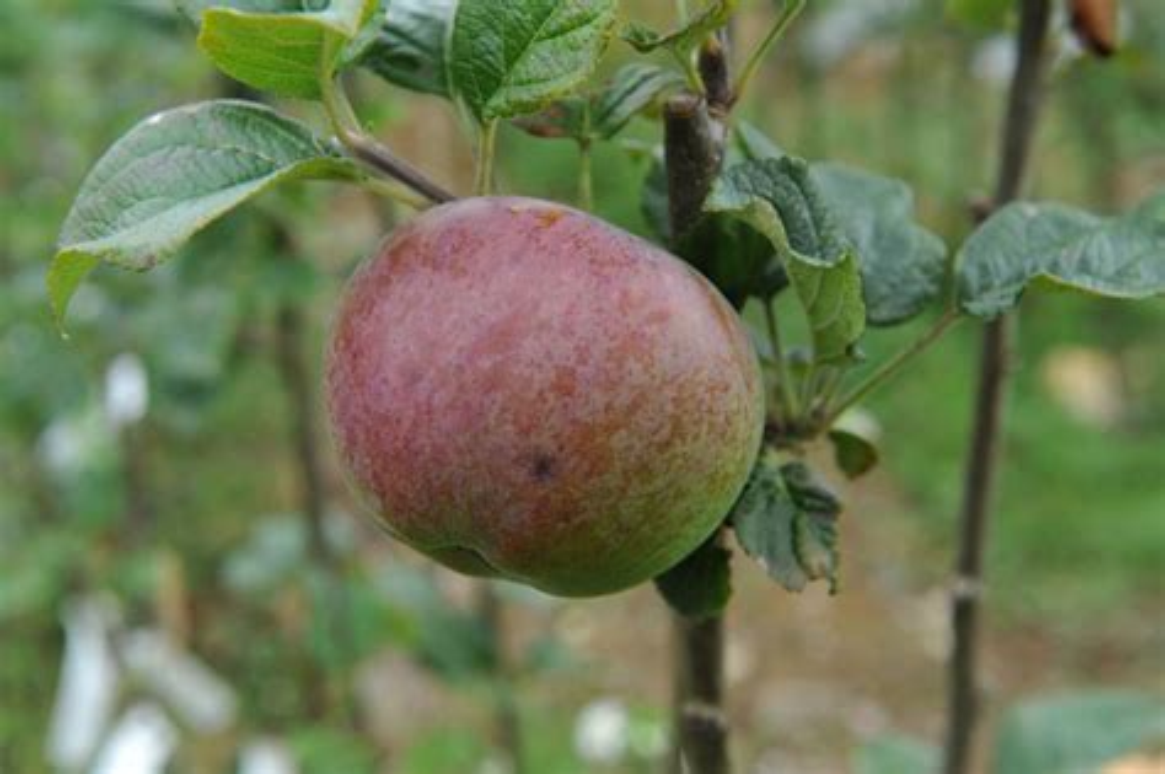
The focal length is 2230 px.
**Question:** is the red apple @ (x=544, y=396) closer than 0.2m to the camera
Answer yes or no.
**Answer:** No.

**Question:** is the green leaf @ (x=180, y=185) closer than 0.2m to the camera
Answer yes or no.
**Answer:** No.

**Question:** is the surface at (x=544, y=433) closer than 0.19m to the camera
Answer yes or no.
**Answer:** No.

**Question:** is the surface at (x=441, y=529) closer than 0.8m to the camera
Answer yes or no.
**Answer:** Yes.

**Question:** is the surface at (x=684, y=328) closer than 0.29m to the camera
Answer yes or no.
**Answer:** No.

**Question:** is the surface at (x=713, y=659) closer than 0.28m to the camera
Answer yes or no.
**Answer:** No.

